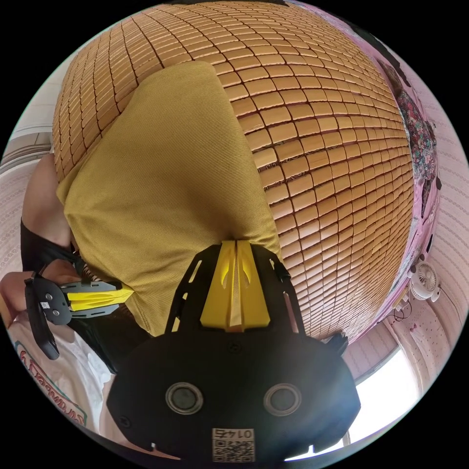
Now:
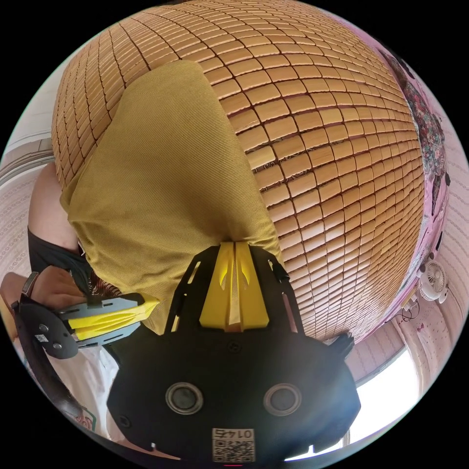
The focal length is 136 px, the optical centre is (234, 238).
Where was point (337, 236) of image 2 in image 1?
[331, 235]
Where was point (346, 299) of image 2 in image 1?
[339, 298]
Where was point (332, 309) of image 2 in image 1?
[327, 308]
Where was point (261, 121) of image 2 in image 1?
[265, 125]
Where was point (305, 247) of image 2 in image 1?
[301, 245]
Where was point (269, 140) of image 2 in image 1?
[272, 142]
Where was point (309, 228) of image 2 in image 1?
[306, 227]
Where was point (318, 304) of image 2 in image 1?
[313, 302]
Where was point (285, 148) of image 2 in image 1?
[285, 150]
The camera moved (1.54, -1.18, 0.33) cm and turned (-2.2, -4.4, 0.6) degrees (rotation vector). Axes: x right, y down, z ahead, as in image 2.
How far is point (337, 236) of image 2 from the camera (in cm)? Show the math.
Same point in image 1: (331, 235)
Lens distortion: too large to triangulate
Estimated depth ≈ 18.2 cm
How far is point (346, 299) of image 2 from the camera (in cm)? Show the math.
Same point in image 1: (339, 298)
Lens distortion: too large to triangulate
Estimated depth ≈ 25.4 cm
